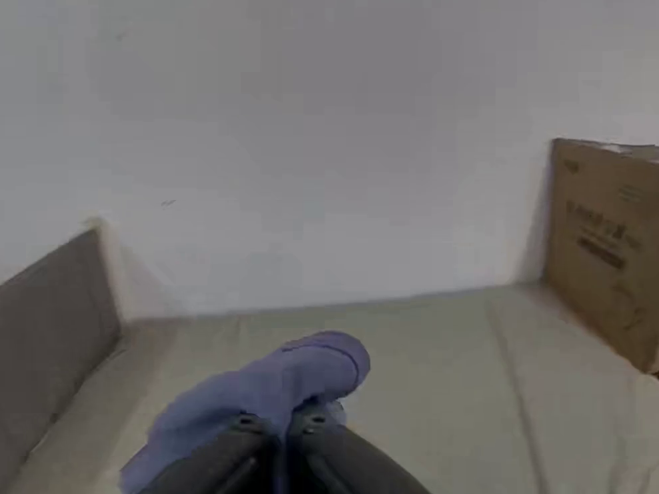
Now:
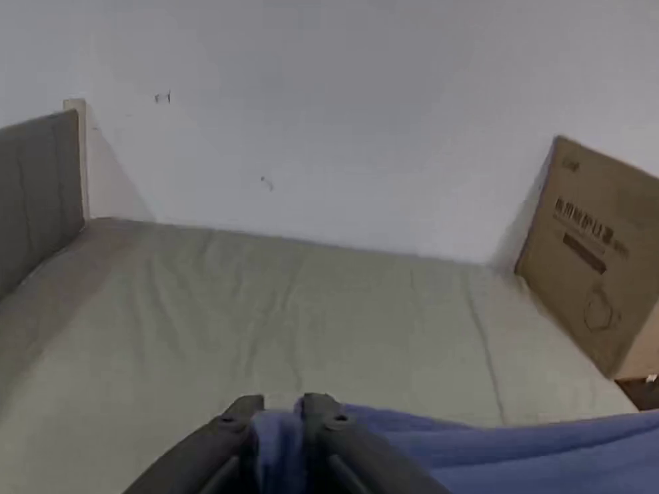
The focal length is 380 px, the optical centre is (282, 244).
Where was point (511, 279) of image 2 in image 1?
[537, 292]
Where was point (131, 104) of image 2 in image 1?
[142, 212]
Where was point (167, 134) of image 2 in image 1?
[181, 233]
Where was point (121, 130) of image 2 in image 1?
[139, 237]
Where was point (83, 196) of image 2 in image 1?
[116, 305]
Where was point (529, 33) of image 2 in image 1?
[496, 46]
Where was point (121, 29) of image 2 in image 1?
[116, 145]
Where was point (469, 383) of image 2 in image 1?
[498, 417]
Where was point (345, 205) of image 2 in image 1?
[360, 263]
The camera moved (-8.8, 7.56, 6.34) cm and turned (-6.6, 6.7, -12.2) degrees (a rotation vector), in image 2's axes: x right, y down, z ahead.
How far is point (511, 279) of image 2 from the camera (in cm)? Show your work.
In image 1: (537, 292)
Lens distortion: too large to triangulate
Depth by eye ~ 113.4 cm
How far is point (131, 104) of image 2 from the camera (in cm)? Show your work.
In image 1: (142, 212)
Lens distortion: too large to triangulate
Depth by eye ~ 102.9 cm
